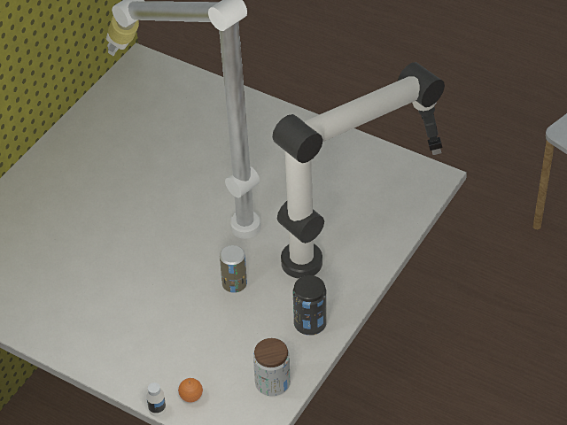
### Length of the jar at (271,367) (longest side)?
Around 0.15 m.

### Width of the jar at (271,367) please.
Around 0.08 m.

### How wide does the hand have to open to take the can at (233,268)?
Around 0.06 m.

